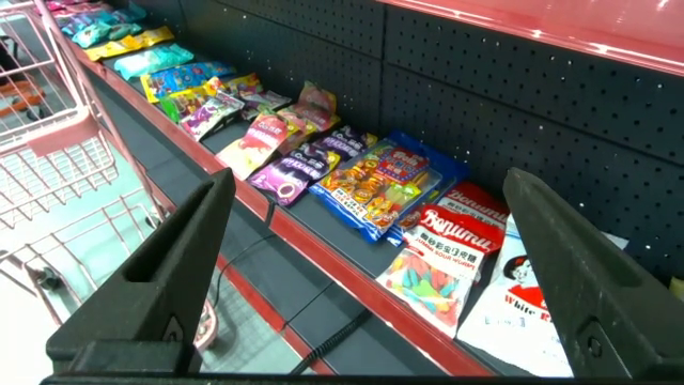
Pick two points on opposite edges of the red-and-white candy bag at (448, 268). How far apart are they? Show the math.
Physical size ≈ 10.4 cm
Edge pixels: (405, 247), (473, 281)
Size in the image = √((473 - 405)² + (281 - 247)²) = 76 px
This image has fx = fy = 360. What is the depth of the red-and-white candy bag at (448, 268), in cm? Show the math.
Distance = focal length × physical size / size in the image = 360 × 10.4 / 76 = 49.3 cm
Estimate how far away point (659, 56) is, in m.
0.163
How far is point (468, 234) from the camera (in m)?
0.522
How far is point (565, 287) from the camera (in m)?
0.091
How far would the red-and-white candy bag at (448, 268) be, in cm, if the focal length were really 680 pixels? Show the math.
Distance = focal length × physical size / size in the image = 680 × 10.4 / 76 = 93.1 cm
